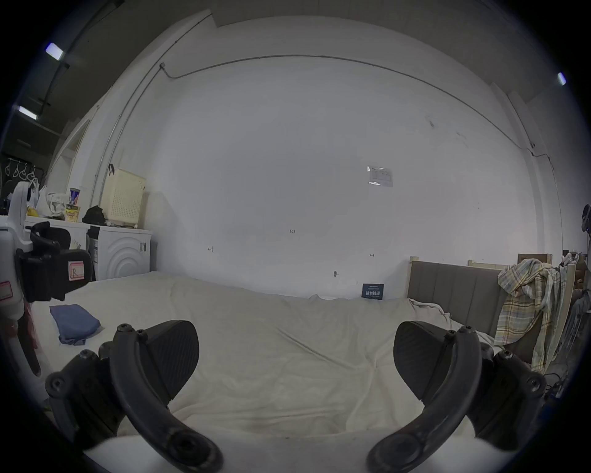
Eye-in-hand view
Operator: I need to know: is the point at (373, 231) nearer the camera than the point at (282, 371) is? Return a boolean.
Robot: false
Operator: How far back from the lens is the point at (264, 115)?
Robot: Maybe 136cm.
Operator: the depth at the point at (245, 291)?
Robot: Somewhere near 112cm.
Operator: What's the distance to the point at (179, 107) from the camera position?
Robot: The camera is 145cm from the point at (179, 107).
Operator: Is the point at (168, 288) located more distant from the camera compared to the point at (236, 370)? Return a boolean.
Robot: true
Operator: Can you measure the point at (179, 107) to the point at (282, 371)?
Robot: It's about 263cm.
